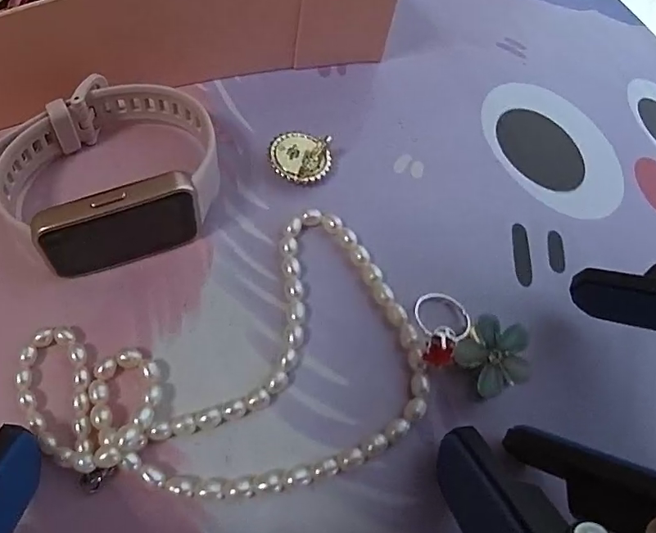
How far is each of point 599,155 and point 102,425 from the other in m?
0.206

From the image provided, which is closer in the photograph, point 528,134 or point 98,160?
point 98,160

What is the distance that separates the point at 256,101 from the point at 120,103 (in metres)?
0.047

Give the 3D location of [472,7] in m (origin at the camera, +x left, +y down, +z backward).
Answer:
(-0.078, -0.129, -0.224)

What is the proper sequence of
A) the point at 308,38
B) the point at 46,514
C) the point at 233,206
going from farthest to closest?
1. the point at 308,38
2. the point at 233,206
3. the point at 46,514

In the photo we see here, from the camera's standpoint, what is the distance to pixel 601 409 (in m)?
0.135

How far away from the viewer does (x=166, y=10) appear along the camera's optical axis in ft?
0.446

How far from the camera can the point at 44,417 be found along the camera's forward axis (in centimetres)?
10.8

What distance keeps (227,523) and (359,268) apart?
7.6 cm

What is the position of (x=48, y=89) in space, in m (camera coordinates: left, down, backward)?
(0.091, -0.061, -0.143)

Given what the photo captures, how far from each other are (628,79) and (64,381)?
11.45 inches

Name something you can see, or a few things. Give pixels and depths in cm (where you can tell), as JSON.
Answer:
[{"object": "red stone", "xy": [437, 330], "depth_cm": 13.8}, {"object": "pink open box", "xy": [130, 36], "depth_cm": 13.9}, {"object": "pearl necklace", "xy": [290, 289]}, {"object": "gold pendant", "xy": [301, 159], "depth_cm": 15.3}, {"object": "pink watch", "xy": [124, 224], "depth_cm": 11.8}]

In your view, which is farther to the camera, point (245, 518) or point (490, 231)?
point (490, 231)

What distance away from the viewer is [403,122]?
0.570 feet

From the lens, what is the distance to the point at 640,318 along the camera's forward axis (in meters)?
0.123

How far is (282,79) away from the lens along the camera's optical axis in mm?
175

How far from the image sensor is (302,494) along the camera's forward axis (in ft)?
0.368

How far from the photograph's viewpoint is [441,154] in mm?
169
